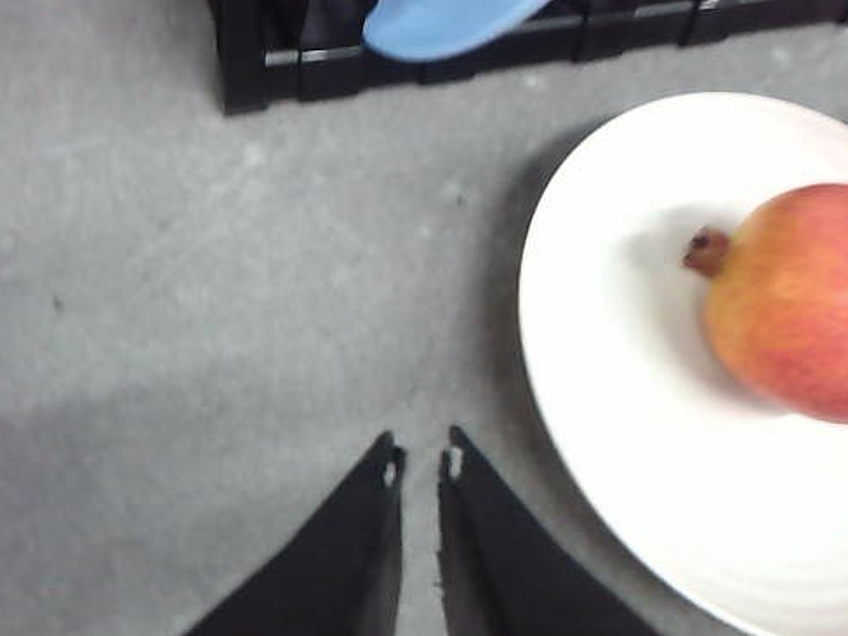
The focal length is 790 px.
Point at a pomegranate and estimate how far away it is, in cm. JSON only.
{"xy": [834, 303], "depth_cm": 23.1}
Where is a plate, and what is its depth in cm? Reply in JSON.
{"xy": [626, 374], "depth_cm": 28.7}
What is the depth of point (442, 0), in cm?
28.3
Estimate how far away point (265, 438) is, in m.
0.256
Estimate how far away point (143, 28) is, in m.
0.312
